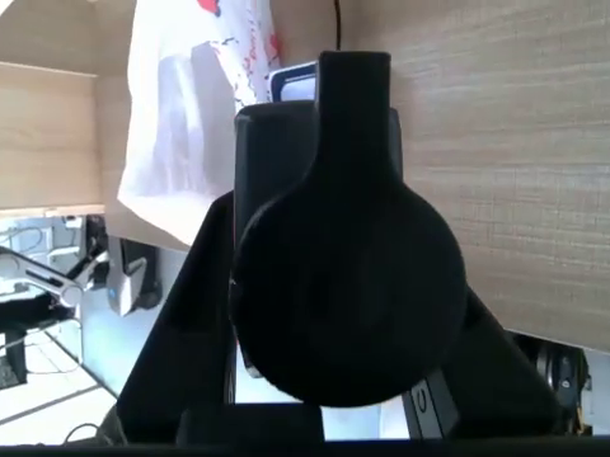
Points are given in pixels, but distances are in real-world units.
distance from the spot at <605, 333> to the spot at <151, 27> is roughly 18.5 inches
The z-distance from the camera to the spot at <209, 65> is 21.1 inches.
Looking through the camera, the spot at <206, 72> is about 21.3 inches away.
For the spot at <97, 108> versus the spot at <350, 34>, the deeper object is the spot at <97, 108>.
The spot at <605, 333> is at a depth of 12.3 inches.
